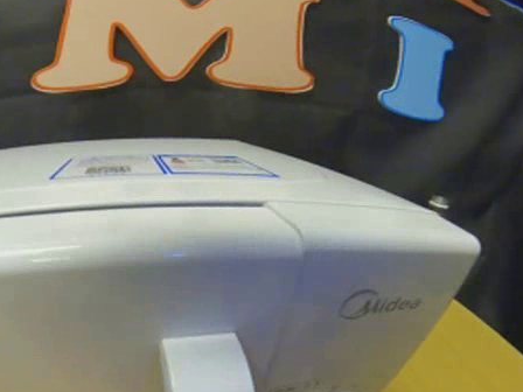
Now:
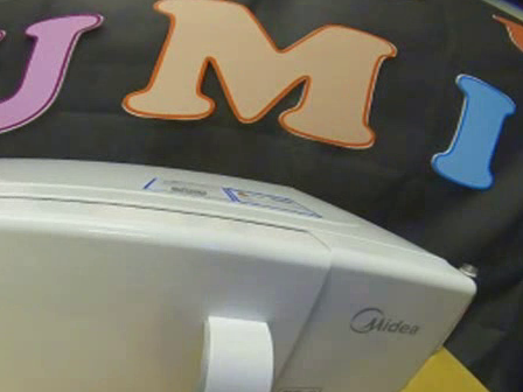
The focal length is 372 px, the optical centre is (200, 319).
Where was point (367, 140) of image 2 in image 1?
[305, 83]
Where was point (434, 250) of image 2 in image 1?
[404, 190]
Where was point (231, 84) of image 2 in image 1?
[146, 46]
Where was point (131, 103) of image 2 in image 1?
[40, 80]
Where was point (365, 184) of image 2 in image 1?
[313, 125]
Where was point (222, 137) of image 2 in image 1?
[148, 98]
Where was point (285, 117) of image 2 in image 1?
[212, 70]
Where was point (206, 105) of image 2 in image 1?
[123, 70]
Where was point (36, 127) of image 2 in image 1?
out of view
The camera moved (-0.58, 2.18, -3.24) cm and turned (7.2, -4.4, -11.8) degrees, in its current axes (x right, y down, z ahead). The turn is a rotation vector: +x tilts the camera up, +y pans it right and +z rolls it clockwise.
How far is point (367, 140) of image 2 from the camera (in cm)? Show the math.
In image 1: (305, 83)
Lens distortion: too large to triangulate
Depth by eye ≈ 45.0 cm
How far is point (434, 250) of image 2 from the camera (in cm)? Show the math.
In image 1: (404, 190)
Lens distortion: too large to triangulate
Depth by eye ≈ 49.7 cm
